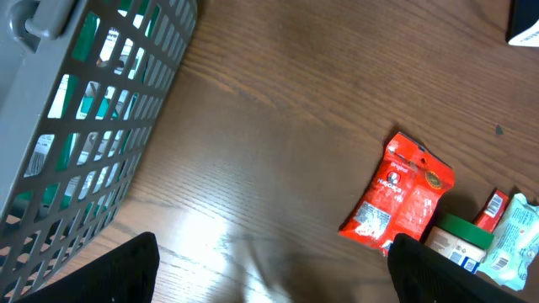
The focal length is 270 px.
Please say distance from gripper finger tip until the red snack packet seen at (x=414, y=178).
around 34.0 cm
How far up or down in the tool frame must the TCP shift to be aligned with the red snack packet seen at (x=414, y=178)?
down by 12.4 cm
